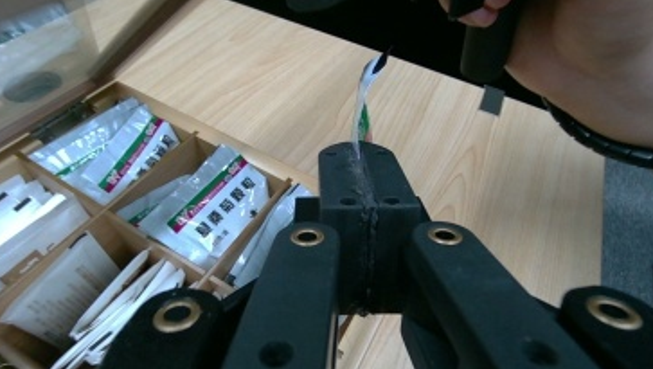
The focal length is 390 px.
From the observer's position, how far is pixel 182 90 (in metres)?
0.38

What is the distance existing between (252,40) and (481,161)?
0.941ft

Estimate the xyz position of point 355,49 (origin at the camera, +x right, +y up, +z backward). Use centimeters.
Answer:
(3.4, 15.9, -45.9)

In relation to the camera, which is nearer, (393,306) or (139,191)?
(393,306)

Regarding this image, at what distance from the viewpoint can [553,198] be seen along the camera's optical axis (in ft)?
1.10

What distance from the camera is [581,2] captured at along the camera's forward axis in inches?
6.42

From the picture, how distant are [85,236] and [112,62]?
0.10 metres

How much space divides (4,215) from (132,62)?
0.11 m

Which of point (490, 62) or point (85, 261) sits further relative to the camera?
point (490, 62)

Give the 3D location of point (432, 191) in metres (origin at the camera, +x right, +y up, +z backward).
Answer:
(0.089, -0.006, -0.327)

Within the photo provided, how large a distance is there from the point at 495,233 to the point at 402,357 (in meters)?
0.13

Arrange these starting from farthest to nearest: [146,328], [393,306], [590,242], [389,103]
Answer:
[389,103] → [590,242] → [393,306] → [146,328]

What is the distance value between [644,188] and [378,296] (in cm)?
159.3

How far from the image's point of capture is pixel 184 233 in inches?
7.81

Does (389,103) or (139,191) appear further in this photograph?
(389,103)

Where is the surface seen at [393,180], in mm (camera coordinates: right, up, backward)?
(18, 1, -104)

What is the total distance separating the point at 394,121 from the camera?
1.249 feet

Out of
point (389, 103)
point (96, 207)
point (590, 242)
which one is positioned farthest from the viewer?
point (389, 103)

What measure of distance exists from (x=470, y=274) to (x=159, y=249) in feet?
0.54

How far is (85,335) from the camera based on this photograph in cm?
16.7

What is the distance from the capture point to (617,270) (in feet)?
3.50

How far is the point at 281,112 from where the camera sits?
0.38m

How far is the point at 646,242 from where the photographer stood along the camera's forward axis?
1142 mm
